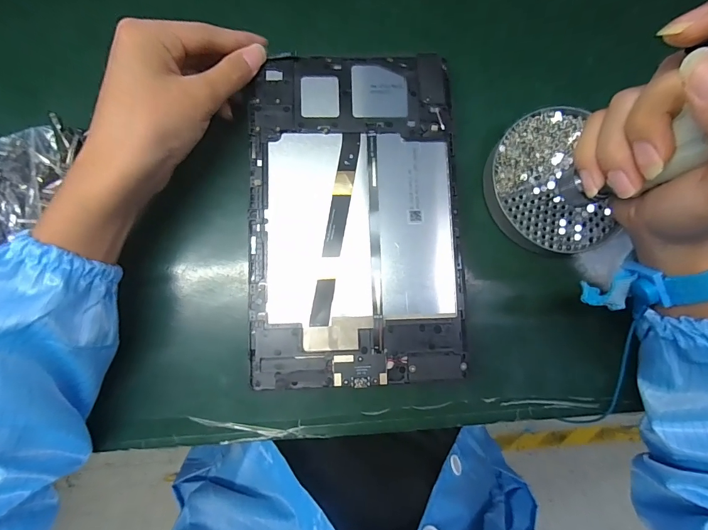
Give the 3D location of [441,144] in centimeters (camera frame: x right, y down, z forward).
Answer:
(6.5, -8.9, 26.9)

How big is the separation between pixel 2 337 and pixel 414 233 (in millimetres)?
241

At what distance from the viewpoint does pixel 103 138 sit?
209 mm

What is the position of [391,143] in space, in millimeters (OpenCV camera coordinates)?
(28, -90, 268)

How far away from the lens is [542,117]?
0.28m

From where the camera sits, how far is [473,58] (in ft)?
1.08

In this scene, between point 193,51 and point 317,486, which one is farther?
point 317,486

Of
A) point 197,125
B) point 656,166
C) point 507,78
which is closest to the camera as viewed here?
point 656,166

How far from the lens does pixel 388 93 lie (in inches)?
10.84

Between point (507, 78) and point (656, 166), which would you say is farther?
point (507, 78)

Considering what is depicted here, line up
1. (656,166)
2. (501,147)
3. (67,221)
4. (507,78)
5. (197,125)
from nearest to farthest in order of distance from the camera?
(656,166) → (67,221) → (197,125) → (501,147) → (507,78)

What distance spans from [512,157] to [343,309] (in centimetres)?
17.7

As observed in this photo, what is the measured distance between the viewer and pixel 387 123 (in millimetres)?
271

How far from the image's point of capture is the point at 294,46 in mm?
309

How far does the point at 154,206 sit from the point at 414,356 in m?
0.22

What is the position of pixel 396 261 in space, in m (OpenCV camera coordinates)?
(0.030, -0.002, 0.257)

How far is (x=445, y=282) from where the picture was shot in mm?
256

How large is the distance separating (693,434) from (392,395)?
7.74 inches

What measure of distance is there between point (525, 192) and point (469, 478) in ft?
1.03

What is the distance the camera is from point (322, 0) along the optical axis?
314 millimetres

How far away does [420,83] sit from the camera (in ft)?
0.90

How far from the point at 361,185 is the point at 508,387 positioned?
0.19 metres
